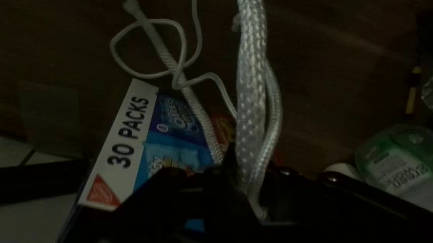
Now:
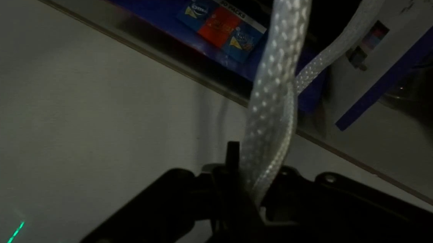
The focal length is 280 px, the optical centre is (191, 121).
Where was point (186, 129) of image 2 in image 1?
out of view
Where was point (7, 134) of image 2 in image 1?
out of view
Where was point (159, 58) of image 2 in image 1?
out of view
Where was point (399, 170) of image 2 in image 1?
out of view
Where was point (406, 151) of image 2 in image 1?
out of view
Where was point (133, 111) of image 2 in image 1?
out of view
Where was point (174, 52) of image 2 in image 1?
out of view
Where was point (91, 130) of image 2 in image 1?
out of view
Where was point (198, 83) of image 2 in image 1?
out of view
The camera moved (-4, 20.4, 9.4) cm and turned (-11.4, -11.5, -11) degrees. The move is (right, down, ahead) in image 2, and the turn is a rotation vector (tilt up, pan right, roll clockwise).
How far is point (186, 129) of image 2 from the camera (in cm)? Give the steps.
Match in image 1: out of view, so can't triangulate
Estimated depth: about 24.4 cm
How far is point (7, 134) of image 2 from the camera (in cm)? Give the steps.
Match in image 1: out of view, so can't triangulate
Estimated depth: about 18.9 cm
